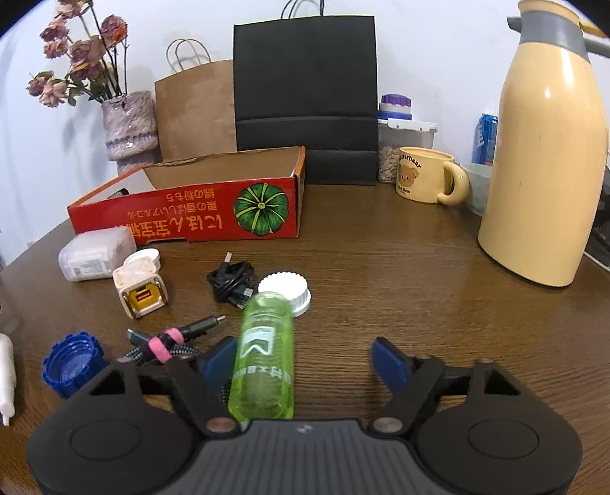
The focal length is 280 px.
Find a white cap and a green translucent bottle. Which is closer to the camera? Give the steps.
White cap: at (289, 291), depth: about 20.7 cm
Green translucent bottle: at (263, 362), depth: about 13.5 cm
Compare the depths: 13.5 < 20.7
Closer: green translucent bottle
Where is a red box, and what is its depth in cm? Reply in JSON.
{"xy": [183, 213], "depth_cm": 29.3}
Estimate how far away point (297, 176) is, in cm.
27.4
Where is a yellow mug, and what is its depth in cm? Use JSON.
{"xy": [427, 175], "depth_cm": 38.6}
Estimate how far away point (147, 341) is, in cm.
15.7
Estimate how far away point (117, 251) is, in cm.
25.5
